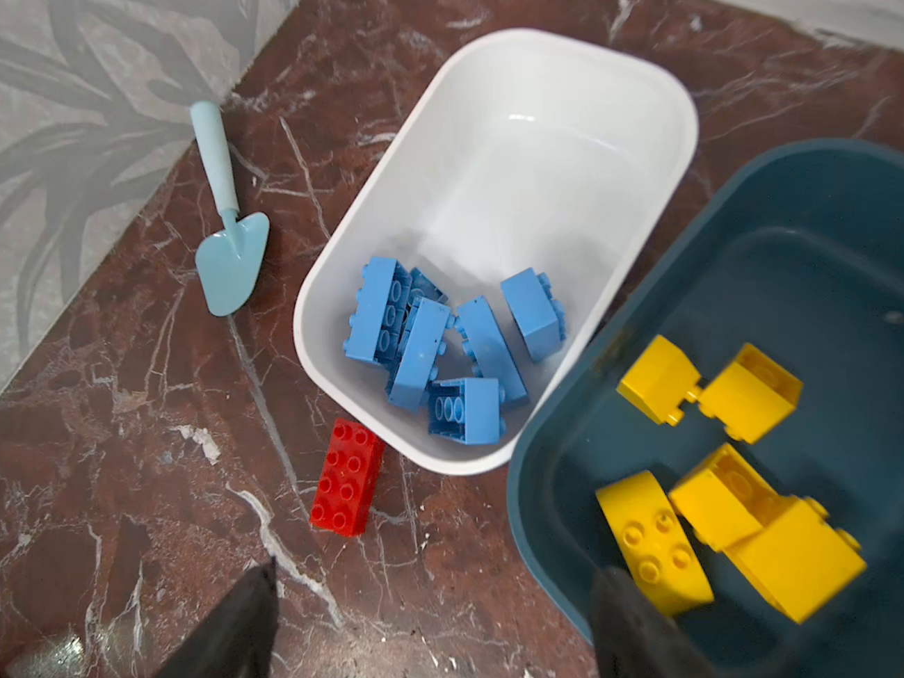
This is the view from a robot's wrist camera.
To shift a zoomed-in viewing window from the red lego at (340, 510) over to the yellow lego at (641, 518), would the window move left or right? right
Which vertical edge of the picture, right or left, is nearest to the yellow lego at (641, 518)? right
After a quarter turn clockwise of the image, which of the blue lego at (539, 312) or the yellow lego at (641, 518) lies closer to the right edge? the blue lego
